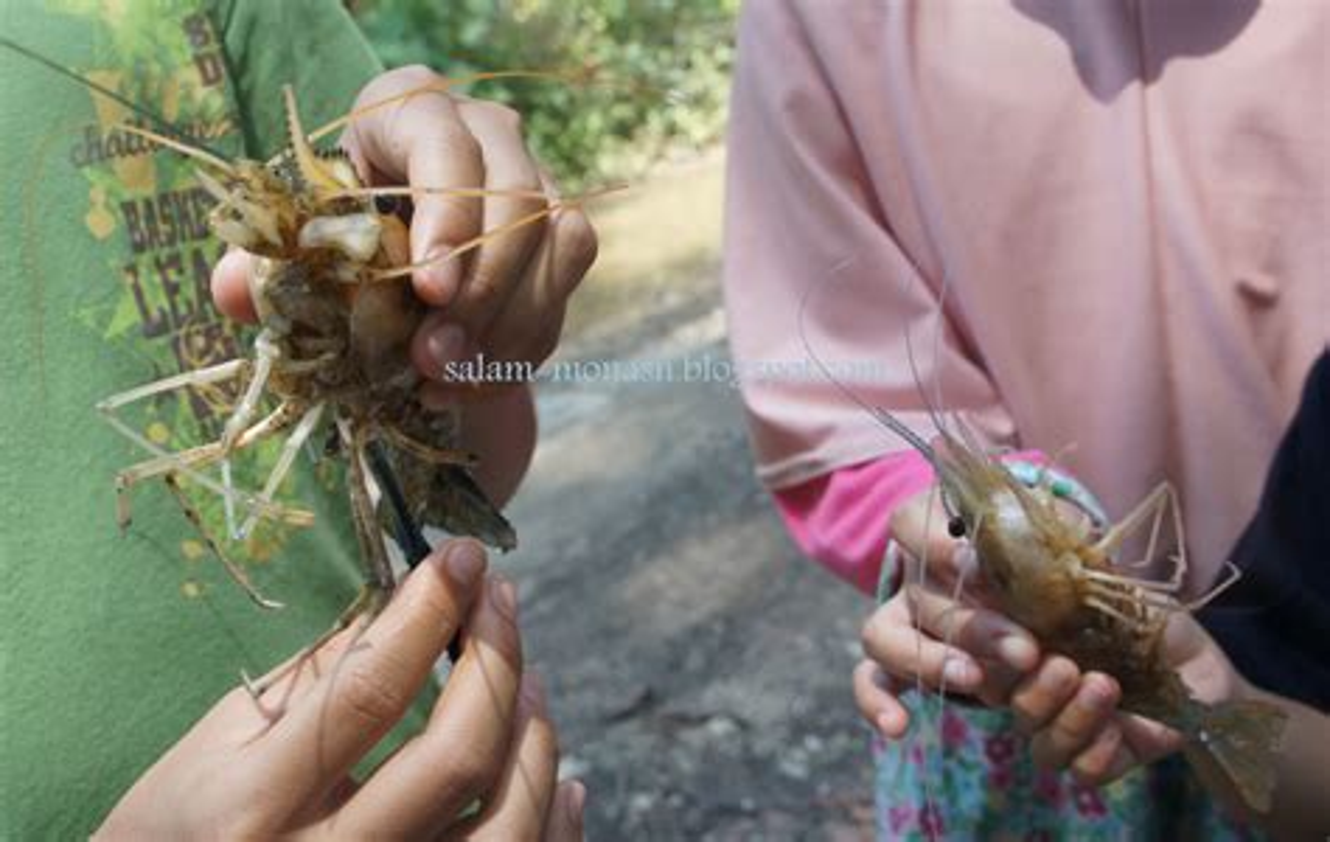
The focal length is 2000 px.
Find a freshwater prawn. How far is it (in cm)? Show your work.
Pixel: (1087, 593)
Endpoints: (801, 312), (1272, 778)
Size in pixels = sqrt((1272 - 801)^2 + (778 - 312)^2) = 663 px
Physical size ≈ 21.0 cm
Distance = focal length * physical size / size in pixels = 2000 * 21.0 / 663 = 63.3 cm
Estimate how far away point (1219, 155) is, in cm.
61.5
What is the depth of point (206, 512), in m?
0.561
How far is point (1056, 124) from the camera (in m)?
0.631
